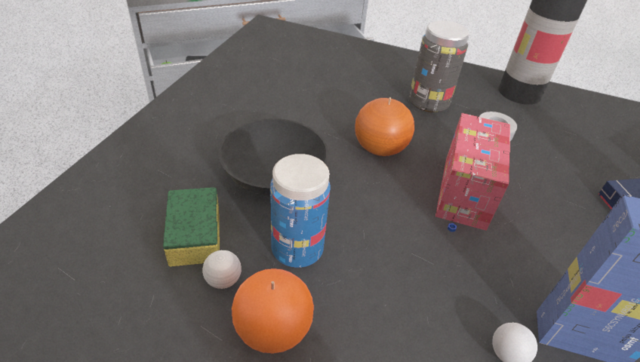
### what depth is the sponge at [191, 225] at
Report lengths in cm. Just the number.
49.7

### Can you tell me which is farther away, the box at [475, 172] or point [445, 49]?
point [445, 49]

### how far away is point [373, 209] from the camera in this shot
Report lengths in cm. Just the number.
58.4

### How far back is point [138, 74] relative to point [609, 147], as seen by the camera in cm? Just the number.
141.3

